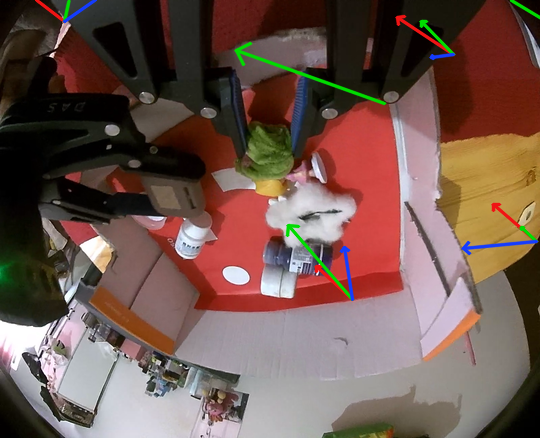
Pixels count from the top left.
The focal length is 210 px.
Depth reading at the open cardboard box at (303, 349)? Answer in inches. 6.3 inches
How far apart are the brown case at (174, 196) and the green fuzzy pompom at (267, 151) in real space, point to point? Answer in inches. 2.7 inches
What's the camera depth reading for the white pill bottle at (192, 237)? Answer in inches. 6.7 inches
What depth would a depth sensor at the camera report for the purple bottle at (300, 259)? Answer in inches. 6.4 inches
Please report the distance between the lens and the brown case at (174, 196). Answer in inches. 5.0 inches
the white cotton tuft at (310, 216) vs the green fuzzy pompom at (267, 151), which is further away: the white cotton tuft
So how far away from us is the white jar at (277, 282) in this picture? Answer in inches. 6.9 inches
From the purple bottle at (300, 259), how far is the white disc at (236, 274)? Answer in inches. 3.9 inches
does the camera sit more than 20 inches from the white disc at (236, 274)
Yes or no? no
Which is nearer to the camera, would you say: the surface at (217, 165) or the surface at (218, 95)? the surface at (218, 95)
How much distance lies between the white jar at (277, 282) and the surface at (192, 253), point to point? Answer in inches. 3.3 inches
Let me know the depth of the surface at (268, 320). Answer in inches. 7.9 inches
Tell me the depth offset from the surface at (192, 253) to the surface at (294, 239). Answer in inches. -1.0 inches
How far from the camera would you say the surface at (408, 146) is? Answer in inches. 4.3 inches
